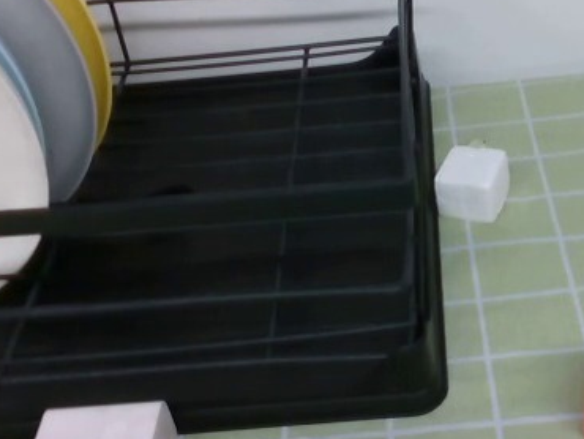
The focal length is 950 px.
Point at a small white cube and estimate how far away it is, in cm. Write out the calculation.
Position in the image: (472, 177)
Endpoints: (435, 181), (508, 186)
Size in the image = √((508 - 435)² + (186 - 181)²) = 73 px
Real size ≈ 4.7 cm
Distance = focal length × real size / size in the image = 950 × 4.7 / 73 = 61.2 cm
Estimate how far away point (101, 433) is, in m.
0.429
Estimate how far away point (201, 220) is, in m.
0.377
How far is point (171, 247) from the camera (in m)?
0.552
